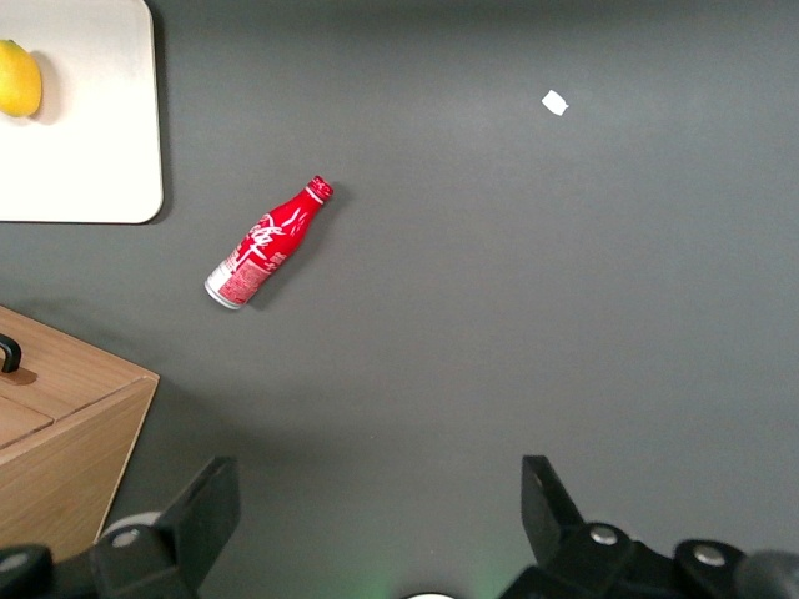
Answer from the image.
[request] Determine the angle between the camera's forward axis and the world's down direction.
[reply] 9 deg
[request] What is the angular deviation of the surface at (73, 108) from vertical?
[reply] 90 deg
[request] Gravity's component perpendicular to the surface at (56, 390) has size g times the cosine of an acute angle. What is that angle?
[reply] 84 deg
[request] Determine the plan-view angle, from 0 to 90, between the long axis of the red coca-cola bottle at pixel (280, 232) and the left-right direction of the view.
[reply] 45 deg
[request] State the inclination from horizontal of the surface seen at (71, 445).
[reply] 85 deg
